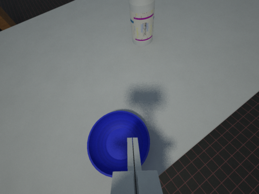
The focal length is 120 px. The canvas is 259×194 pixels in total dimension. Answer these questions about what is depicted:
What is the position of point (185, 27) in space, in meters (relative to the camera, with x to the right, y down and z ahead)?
(0.185, -0.226, 0.404)

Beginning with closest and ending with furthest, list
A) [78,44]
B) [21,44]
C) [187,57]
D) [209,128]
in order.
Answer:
[209,128], [187,57], [78,44], [21,44]

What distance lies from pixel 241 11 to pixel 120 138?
0.562 meters

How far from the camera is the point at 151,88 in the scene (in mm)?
307

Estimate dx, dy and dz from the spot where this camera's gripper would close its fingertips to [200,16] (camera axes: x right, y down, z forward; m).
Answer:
(0.241, -0.330, 0.290)

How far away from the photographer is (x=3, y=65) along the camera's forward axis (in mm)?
409

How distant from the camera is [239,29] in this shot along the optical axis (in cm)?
37.4

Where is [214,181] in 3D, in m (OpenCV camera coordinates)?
(0.486, 0.484, 0.708)

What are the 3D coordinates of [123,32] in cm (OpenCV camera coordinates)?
(-2.0, -22.1, 42.6)

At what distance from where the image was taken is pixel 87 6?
54.6cm

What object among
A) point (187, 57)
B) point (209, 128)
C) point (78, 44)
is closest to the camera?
point (209, 128)

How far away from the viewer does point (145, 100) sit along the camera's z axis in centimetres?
29.2

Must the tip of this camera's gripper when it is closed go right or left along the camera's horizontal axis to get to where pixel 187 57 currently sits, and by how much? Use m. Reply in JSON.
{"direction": "right", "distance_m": 0.157}

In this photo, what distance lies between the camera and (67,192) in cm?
22.0

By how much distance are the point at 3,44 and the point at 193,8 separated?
0.718 metres

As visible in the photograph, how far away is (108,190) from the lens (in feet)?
0.708

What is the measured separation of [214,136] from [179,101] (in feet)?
2.444

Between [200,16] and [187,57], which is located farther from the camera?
[200,16]

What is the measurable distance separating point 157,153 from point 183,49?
0.292 metres

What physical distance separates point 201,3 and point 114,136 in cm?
55.9

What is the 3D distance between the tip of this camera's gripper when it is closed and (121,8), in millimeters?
554

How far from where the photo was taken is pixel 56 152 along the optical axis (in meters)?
0.256

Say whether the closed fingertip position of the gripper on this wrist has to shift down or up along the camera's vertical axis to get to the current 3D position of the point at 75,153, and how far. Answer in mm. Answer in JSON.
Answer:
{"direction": "down", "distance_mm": 62}

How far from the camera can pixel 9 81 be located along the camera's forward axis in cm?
37.1

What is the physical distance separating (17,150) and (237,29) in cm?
66.2

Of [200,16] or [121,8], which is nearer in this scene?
[200,16]

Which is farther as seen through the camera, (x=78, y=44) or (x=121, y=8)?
(x=121, y=8)
